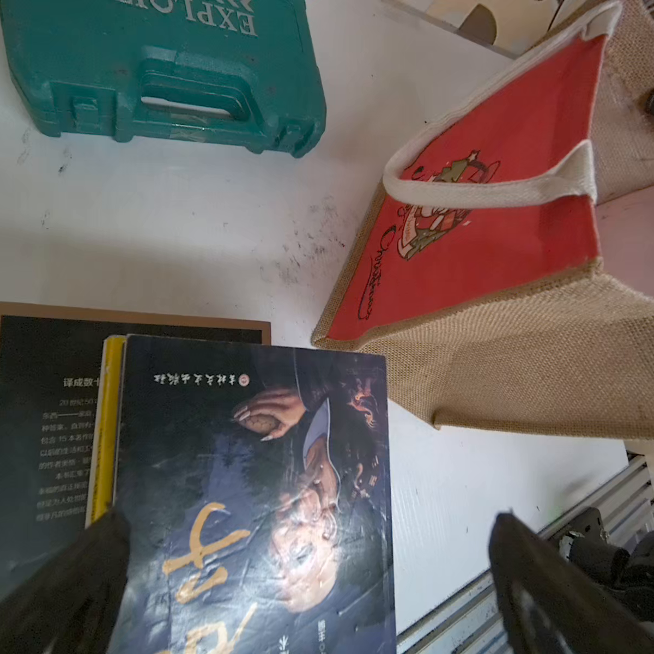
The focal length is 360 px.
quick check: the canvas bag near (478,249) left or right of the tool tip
It's right for the canvas bag near (478,249).

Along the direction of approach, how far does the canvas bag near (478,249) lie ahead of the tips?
About 6.3 inches, forward only.

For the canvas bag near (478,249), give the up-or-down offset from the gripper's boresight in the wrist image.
1.0 inches up relative to the gripper axis.

